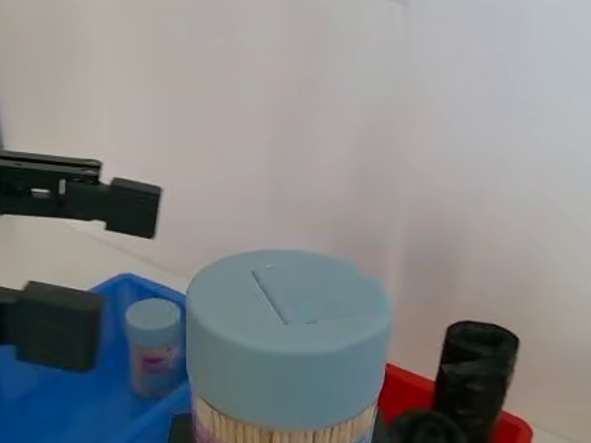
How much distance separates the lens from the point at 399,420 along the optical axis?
28.8 centimetres

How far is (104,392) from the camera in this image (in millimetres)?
506

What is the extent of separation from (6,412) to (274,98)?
383 mm

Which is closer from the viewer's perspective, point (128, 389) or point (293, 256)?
point (293, 256)

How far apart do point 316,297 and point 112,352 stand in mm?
487

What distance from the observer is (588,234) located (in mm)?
449

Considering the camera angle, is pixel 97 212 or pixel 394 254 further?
pixel 394 254

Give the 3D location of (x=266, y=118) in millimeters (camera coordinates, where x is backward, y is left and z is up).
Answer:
(-573, 30, 103)

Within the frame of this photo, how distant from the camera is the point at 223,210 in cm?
64.5

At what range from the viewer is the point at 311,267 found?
132 millimetres

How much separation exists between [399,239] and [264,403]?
0.446m

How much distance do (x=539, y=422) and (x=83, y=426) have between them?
0.417 m

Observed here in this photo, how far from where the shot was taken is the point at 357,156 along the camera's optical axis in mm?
534

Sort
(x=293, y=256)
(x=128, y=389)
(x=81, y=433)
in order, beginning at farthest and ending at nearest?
(x=128, y=389), (x=81, y=433), (x=293, y=256)

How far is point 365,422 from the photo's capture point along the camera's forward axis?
0.121 metres

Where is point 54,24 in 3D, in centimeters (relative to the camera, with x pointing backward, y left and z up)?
(-67.8, 29.4, 24.0)

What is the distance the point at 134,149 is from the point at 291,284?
0.602 metres

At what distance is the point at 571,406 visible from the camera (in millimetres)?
502

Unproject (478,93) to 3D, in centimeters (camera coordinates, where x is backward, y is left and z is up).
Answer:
(-46.0, -14.4, 10.2)

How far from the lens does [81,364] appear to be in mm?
129

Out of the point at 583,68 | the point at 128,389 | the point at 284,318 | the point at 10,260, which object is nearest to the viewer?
the point at 284,318

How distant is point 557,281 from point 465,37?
21.3 centimetres

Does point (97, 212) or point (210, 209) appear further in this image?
point (210, 209)
